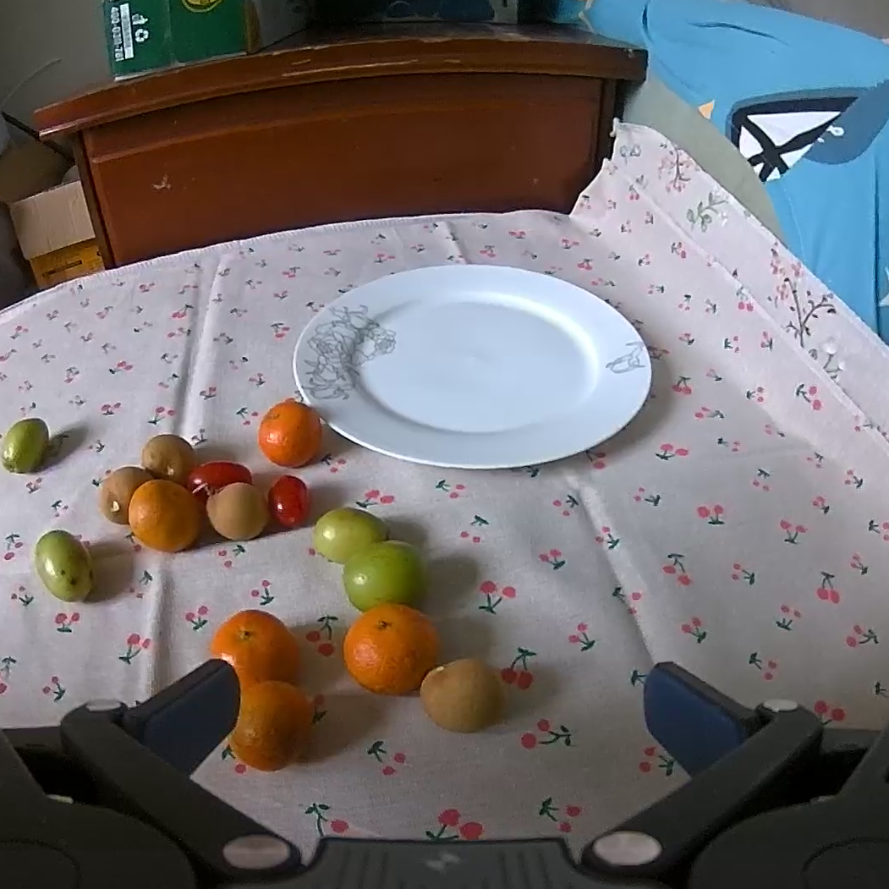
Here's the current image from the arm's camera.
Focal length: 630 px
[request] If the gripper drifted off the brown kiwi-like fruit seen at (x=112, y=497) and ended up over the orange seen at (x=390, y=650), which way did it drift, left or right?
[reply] right
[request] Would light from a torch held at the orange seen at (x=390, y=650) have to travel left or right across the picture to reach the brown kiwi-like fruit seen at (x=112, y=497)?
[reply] left
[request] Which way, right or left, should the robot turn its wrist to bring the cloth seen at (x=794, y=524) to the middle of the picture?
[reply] right
